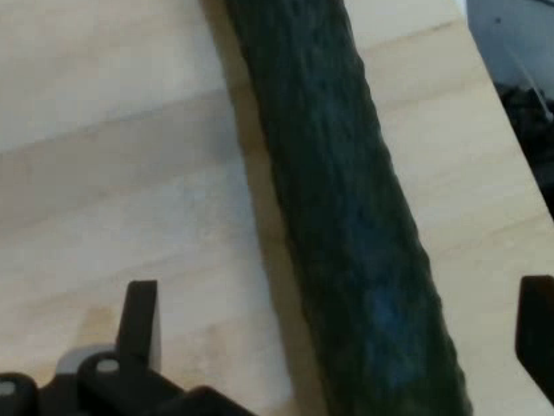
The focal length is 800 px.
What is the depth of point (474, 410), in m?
0.255
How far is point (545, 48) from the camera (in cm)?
88.9
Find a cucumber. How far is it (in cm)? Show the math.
Location: (372, 304)
Endpoints: (268, 150), (377, 119)
Apparent size = √((377 - 268)² + (150 - 119)²) = 113 px
True size ≈ 3.3 cm
Depth = focal length × true size / apparent size = 800 × 3.3 / 113 = 23.4 cm
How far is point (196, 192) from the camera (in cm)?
26.1
